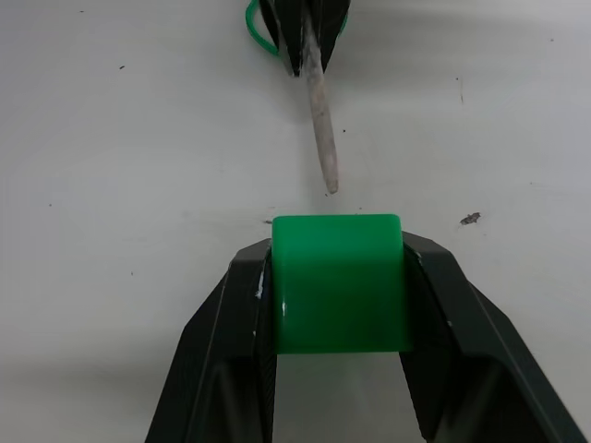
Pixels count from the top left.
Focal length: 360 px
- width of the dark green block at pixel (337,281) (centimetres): 2.7
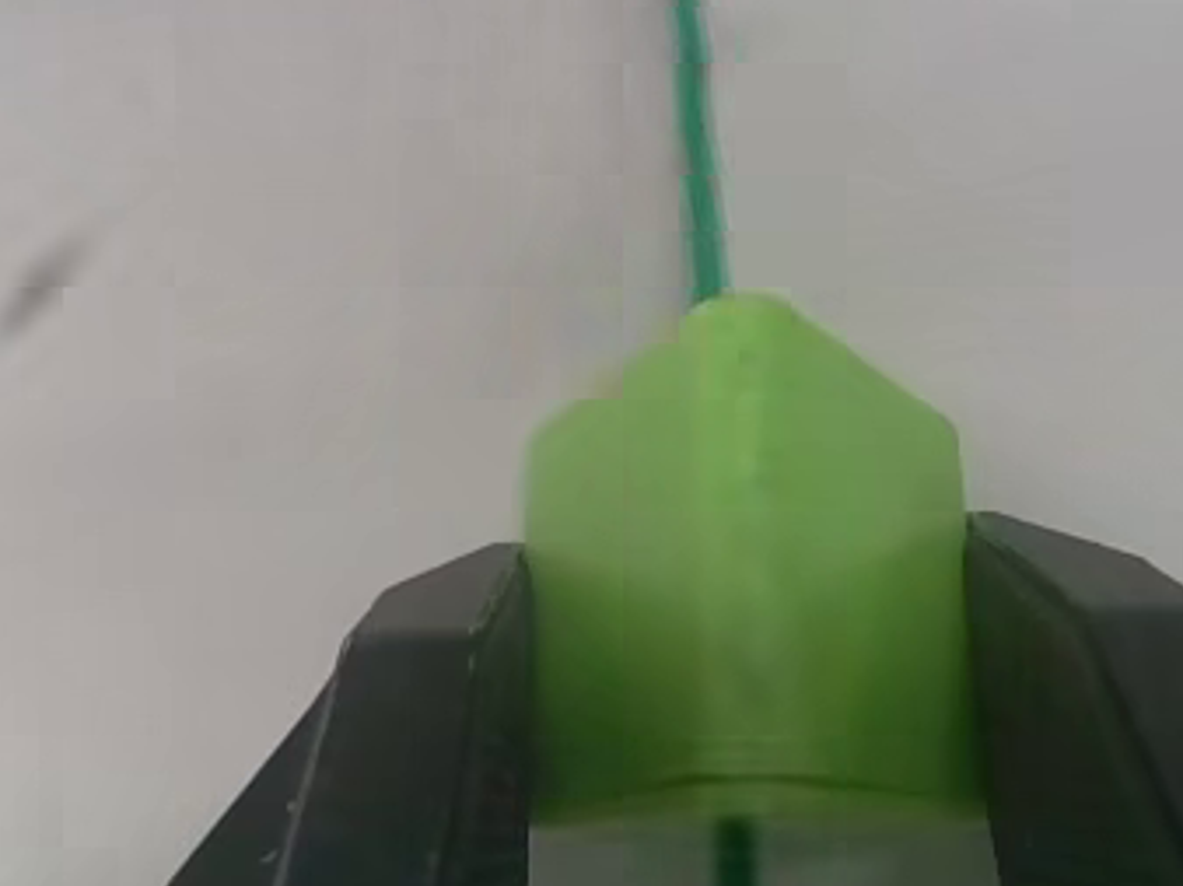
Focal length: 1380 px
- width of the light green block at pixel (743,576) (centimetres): 2.9
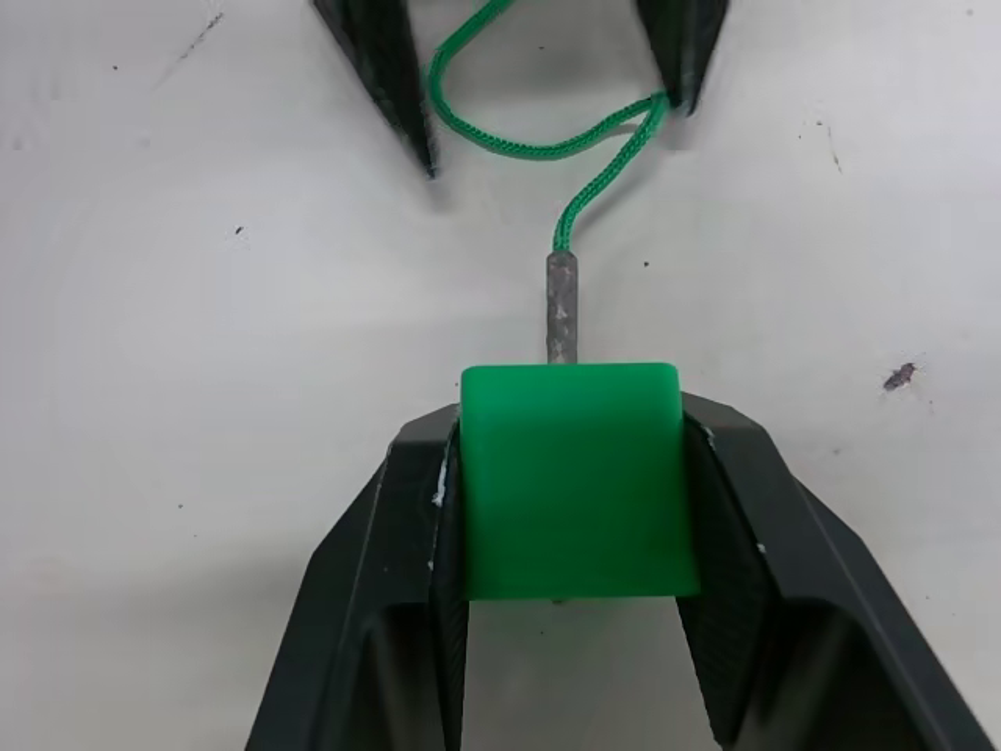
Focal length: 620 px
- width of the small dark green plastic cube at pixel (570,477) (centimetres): 2.7
